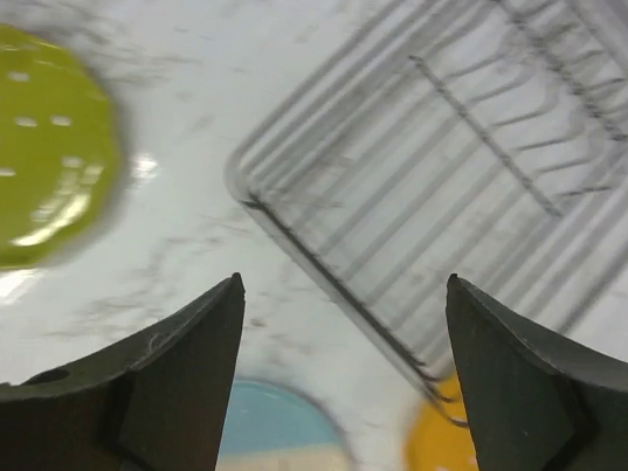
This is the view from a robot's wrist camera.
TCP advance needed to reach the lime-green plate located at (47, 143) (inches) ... 8.3
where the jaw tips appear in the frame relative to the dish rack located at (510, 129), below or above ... below
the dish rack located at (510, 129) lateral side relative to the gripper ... right
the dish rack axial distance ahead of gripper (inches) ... 11.3
